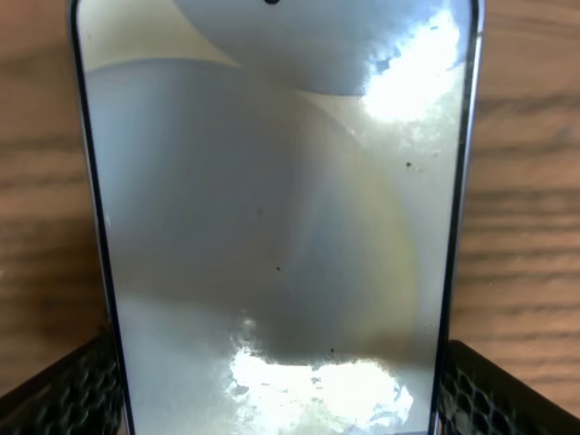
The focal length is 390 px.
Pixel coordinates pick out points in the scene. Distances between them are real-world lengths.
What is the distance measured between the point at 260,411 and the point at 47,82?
0.09 metres

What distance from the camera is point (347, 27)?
0.07 m

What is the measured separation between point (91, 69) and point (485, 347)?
0.368 feet

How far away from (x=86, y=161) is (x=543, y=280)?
0.11m

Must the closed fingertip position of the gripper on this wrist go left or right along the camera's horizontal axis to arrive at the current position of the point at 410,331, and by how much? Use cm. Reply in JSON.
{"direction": "right", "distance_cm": 2.9}

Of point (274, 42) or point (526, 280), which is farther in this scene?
point (526, 280)

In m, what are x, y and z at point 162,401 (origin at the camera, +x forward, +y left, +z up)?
(0.091, 0.030, -0.043)

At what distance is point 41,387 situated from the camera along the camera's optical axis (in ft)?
0.21

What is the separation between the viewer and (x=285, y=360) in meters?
0.09

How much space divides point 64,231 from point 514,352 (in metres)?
0.12

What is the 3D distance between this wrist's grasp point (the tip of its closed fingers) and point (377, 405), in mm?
25

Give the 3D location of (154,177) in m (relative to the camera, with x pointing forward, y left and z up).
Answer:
(0.079, 0.027, 0.008)

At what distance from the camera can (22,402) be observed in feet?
0.20

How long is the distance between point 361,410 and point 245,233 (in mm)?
51

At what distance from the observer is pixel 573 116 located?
0.289ft

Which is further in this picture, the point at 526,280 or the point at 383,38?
the point at 526,280

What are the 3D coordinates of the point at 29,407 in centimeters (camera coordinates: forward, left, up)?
(6.0, 4.0, -3.0)

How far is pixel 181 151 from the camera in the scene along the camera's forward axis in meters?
0.08

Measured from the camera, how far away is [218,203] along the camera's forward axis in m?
0.08

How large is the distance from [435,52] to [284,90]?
0.095 ft

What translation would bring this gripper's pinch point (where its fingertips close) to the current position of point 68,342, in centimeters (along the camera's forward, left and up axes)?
(0.1, 5.3, 0.3)

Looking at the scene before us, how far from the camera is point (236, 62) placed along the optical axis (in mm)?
74

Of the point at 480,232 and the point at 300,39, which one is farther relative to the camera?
the point at 480,232

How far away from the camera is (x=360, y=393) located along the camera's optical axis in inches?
3.61
